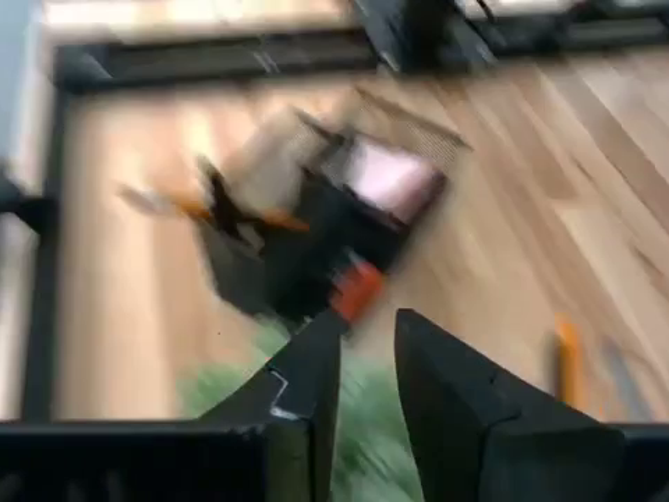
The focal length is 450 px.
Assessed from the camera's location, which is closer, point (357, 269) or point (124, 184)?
point (357, 269)

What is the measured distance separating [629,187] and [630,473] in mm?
471

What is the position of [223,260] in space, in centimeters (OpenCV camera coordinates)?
(-7.6, 0.6, 30.8)

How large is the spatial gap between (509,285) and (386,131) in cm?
18.3

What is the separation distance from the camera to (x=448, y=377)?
0.070m

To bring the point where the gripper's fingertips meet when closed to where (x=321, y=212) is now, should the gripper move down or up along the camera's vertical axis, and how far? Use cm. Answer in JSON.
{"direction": "up", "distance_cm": 4.8}

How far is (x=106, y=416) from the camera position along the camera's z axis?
280 mm

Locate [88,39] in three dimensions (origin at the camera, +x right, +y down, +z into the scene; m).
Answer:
(-0.239, -0.205, 0.436)

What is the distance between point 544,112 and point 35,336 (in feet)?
1.629

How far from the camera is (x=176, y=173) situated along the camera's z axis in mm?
385

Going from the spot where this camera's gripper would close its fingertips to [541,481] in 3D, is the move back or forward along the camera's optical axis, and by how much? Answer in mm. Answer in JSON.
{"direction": "back", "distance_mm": 64}

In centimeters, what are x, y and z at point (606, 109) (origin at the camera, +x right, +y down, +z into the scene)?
(29.3, -15.2, 48.2)

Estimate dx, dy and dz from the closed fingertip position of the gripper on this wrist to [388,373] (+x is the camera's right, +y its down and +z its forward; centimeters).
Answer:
(2.7, 6.4, 20.1)

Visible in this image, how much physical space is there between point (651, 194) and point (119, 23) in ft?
1.835

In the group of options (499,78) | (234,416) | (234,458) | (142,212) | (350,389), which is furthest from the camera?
(499,78)

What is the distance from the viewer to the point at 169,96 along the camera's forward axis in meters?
0.432

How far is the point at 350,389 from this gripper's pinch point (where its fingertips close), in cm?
20.1

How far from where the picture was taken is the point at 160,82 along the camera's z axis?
0.436 m

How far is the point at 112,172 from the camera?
0.378 m

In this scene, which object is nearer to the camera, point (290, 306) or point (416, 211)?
point (290, 306)

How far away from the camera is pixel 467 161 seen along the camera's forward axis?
42.4 centimetres

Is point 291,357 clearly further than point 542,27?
No

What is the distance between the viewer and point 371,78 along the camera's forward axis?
47.4 centimetres

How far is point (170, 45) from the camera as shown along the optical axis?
0.454 metres

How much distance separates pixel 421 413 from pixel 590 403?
0.291 metres

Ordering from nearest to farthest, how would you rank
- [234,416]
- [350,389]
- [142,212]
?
[234,416] → [350,389] → [142,212]

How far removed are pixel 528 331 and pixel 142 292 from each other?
28.6 centimetres
